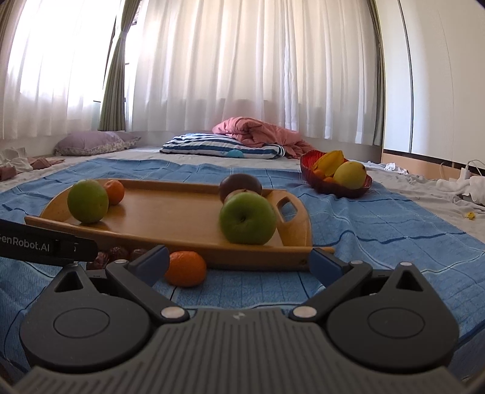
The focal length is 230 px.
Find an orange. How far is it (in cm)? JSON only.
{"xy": [187, 268], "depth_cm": 17.3}
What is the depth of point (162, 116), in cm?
175.4
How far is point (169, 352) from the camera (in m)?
0.041
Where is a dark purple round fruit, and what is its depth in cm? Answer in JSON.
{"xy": [233, 182], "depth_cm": 32.9}
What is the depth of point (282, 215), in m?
0.332
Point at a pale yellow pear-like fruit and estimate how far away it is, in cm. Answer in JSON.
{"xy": [351, 174], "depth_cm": 51.7}
